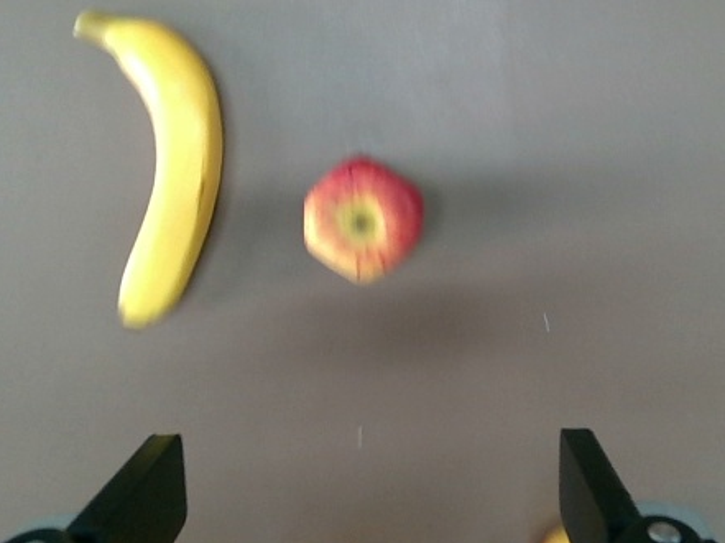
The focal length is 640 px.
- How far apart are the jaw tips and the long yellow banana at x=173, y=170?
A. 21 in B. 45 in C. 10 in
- C. 10 in
